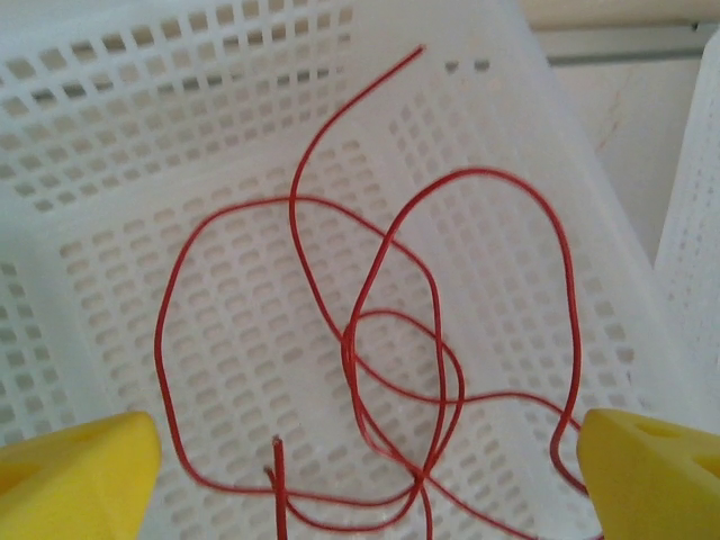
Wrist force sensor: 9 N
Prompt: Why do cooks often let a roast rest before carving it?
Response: Resting helps the meat hold on to its juices, so less runs out when it's cut.

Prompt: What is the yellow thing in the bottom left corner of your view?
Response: One of my gripper fingers

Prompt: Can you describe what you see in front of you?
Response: I'm looking down into a white plastic basket with rows of small holes in its base and sides. Thin red wires or cords lie in loose loops inside it. My yellow gripper fingers show at the lower left and lower right, and part of another white perforated object is at the right edge.

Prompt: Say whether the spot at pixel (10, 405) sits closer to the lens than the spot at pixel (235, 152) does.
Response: Yes

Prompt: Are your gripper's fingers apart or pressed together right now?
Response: Apart

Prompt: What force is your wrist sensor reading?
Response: The wrist force sensor reads 9 N.

